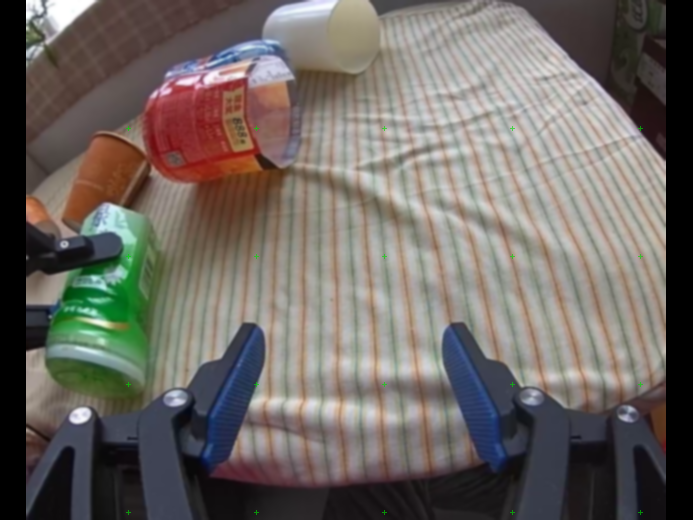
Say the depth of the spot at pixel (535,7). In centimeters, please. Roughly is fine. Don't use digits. Thirty-nine centimetres
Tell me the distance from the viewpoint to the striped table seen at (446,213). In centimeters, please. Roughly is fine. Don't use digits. Eighteen centimetres
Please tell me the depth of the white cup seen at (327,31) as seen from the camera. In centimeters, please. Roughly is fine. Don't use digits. Twenty-three centimetres
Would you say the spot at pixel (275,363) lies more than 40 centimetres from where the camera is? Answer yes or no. No
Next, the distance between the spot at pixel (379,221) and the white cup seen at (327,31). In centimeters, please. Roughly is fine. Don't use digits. Sixteen centimetres
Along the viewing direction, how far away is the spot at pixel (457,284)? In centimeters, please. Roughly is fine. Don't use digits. Sixteen centimetres
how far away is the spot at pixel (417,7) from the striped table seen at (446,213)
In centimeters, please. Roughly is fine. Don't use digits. Thirty centimetres
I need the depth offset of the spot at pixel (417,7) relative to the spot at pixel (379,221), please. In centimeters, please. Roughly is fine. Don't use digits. Thirteen centimetres
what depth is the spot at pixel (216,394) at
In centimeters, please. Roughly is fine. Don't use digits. Eight centimetres
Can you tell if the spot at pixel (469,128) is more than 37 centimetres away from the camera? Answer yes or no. No
